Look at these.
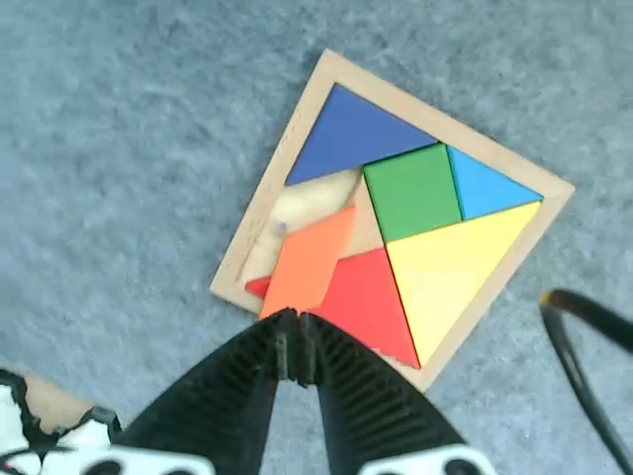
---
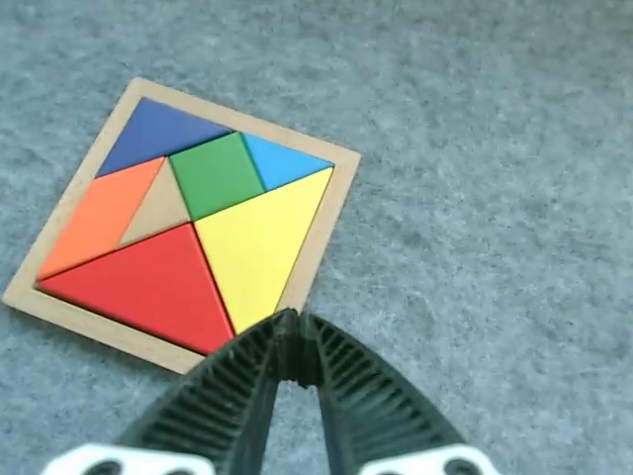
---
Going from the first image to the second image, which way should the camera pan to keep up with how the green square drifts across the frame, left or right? left
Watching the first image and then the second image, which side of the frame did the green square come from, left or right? right
